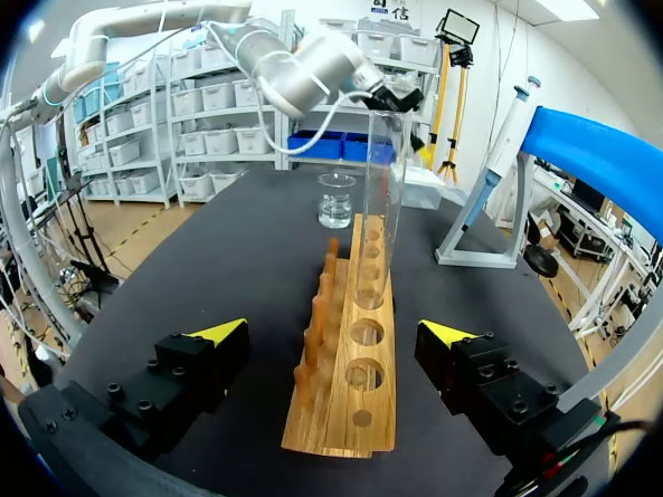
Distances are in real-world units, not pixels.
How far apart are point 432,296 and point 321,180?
25.3cm

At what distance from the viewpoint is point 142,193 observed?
2.176m

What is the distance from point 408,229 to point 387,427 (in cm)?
37.8

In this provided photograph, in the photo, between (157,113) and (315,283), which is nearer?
(315,283)

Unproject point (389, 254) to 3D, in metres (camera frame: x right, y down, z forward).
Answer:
(0.034, 0.003, 0.134)

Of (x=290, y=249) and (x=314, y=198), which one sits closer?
(x=290, y=249)

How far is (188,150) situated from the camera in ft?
6.102

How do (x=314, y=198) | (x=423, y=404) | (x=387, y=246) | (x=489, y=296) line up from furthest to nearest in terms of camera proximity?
(x=314, y=198) → (x=489, y=296) → (x=423, y=404) → (x=387, y=246)

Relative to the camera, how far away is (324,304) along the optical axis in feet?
0.784

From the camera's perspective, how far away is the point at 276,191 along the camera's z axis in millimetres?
552

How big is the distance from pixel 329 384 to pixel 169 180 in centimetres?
284.2

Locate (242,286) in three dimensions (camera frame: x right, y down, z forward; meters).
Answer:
(-0.115, 0.049, 0.286)

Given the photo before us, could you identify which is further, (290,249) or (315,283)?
(290,249)

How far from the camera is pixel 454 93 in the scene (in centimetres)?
166.0

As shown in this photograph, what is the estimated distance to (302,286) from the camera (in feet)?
0.965

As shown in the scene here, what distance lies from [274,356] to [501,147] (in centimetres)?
33.7

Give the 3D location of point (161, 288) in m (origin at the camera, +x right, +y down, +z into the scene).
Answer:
(-0.237, 0.058, 0.264)

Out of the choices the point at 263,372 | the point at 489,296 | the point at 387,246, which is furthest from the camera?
the point at 489,296

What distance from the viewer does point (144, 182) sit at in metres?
2.106

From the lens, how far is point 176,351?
64mm

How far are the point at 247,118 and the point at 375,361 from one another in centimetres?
251.6

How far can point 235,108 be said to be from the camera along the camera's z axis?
1566 mm

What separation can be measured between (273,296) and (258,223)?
0.187 metres
